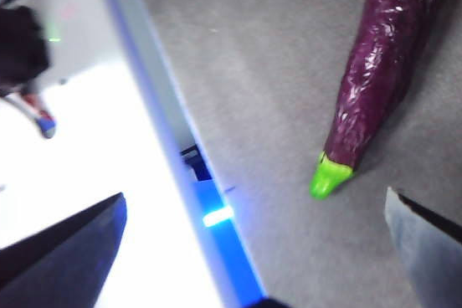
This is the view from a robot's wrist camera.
In the photo, the eggplant at pixel <381, 71> is found to the right of the gripper.
In the eye-in-hand camera, the up/down gap between the gripper's aim and the eggplant at pixel <381, 71> is 2.8 centimetres up.
